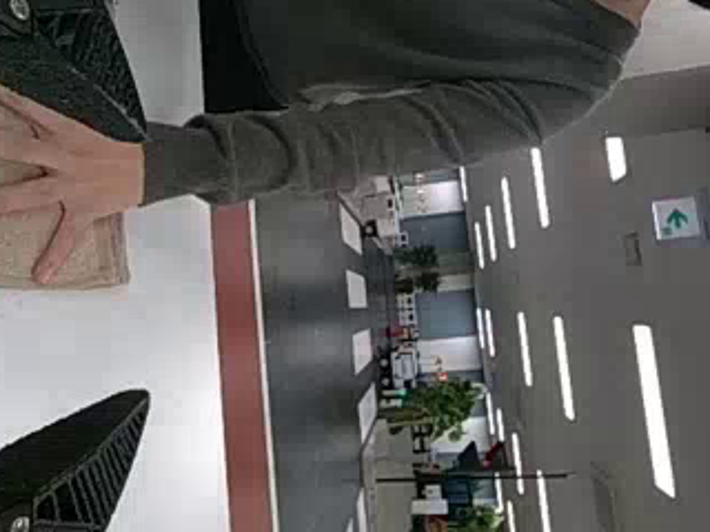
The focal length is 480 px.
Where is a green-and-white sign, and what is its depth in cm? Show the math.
Pixel: (680, 220)
Opposite edges: (677, 199), (679, 238)
Size in pixels = sqrt((679 - 677)^2 + (238 - 199)^2) = 39 px
Real size ≈ 23.1 cm
Depth = focal length * real size / size in pixels = 480 * 23.1 / 39 = 284.3 cm
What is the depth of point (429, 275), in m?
10.05
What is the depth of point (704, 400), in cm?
295.8
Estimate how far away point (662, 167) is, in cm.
319.8
